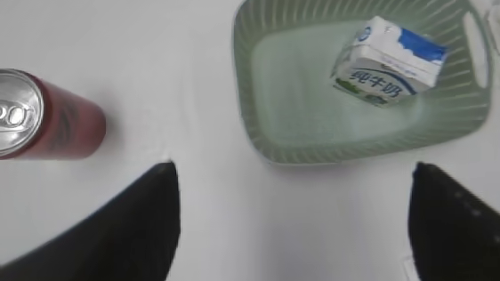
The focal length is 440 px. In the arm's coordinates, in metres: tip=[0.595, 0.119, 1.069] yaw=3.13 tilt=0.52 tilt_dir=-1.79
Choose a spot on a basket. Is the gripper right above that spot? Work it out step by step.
Basket: at (291, 28)
Where the gripper would land: (251, 158)
Error right in the image ≈ 0.038 m
Error up in the image ≈ 0.134 m
Image right, in the arm's axes = (cos(yaw), sin(yaw)) = (cos(3.13), sin(3.13)) = (-1.000, 0.012)
Image up, in the arm's axes = (-sin(yaw), cos(yaw)) = (-0.012, -1.000)
Move = error right · image right + error up · image up = 0.038 · (-1.000, 0.012) + 0.134 · (-0.012, -1.000) = (-0.040, -0.134) m
Goal = tip + move = (0.595, 0.119) + (-0.040, -0.134) = (0.555, -0.015) m
Distance to move = √((-0.040)² + (-0.134)²) = 0.140 m
Lined up (within 0.02 m)? 0.140 ≥ 0.02, so no
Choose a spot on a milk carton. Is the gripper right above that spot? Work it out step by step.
Milk carton: at (390, 64)
Where the gripper would land: (251, 158)
Error right in the image ≈ 0.105 m
Error up in the image ≈ 0.079 m
Image right, in the arm's axes = (cos(yaw), sin(yaw)) = (cos(3.13), sin(3.13)) = (-1.000, 0.012)
Image up, in the arm's axes = (-sin(yaw), cos(yaw)) = (-0.012, -1.000)
Move = error right · image right + error up · image up = 0.105 · (-1.000, 0.012) + 0.079 · (-0.012, -1.000) = (-0.106, -0.078) m
Goal = tip + move = (0.595, 0.119) + (-0.106, -0.078) = (0.489, 0.041) m
Distance to move = √((-0.106)² + (-0.078)²) = 0.132 m
Lined up (within 0.02 m)? 0.132 ≥ 0.02, so no
